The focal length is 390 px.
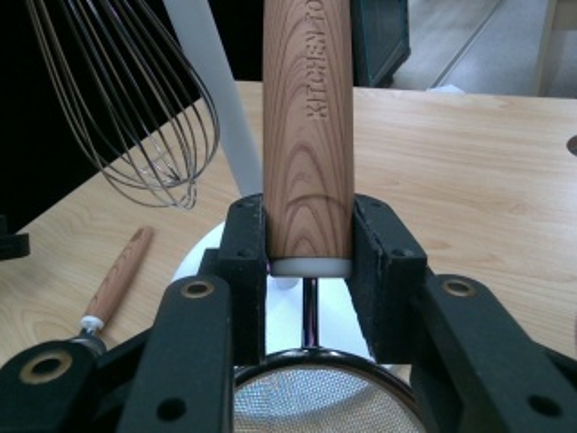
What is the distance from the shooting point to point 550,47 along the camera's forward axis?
1.325 m

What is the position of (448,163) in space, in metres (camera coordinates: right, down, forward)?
(0.156, -0.052, 0.384)

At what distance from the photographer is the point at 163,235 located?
405 mm

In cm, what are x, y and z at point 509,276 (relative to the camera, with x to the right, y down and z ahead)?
(15.6, 4.3, 27.7)

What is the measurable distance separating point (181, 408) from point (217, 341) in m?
0.011

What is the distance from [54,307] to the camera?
363 mm

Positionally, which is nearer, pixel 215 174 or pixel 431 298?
pixel 431 298

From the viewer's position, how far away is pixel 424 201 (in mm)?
353

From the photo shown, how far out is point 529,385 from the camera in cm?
5.1

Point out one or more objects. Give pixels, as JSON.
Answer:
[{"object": "wire whisk", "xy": [127, 100]}, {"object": "mesh strainer", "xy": [321, 397]}]

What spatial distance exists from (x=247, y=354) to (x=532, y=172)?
35.7 cm

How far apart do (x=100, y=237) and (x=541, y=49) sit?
1.513 metres

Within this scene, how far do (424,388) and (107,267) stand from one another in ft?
1.243

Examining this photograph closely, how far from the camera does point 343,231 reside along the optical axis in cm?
9.7

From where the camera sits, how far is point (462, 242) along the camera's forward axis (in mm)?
309

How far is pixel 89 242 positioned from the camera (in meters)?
0.429

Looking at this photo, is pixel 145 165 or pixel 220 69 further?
pixel 145 165

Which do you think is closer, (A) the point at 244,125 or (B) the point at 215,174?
(A) the point at 244,125
